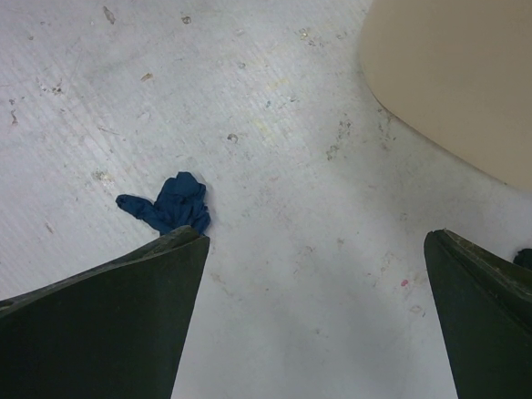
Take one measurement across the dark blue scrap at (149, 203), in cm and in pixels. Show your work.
Real size ≈ 5.1 cm
Endpoints: (118, 204), (205, 202)
Apparent size = √((205 - 118)² + (204 - 202)²) = 87 px
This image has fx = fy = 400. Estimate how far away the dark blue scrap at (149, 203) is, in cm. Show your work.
Depth = focal length · real size / apparent size = 400 · 5.1 / 87 = 23.4 cm
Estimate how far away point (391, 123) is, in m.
0.265
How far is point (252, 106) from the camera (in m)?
0.250
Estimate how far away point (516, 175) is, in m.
0.234
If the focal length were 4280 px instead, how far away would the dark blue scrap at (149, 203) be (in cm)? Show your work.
Depth = focal length · real size / apparent size = 4280 · 5.1 / 87 = 250.9 cm
